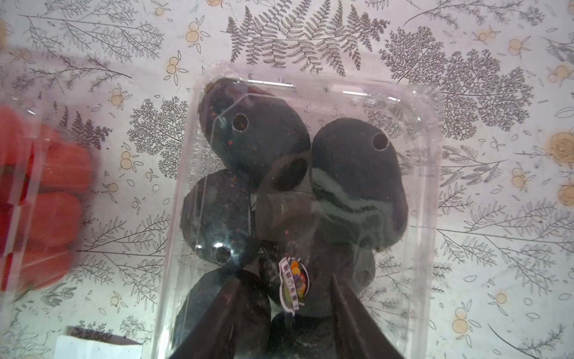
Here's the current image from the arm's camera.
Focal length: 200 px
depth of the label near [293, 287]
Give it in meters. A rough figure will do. It's 0.10 meters away.
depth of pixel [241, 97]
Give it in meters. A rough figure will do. It's 0.11 meters away.
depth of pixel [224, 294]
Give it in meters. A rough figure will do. It's 0.08 meters away.
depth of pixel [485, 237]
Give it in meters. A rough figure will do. It's 0.18 meters away.
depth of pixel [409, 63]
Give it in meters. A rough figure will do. It's 0.19 meters away.
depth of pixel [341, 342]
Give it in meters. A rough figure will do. It's 0.08 meters away.
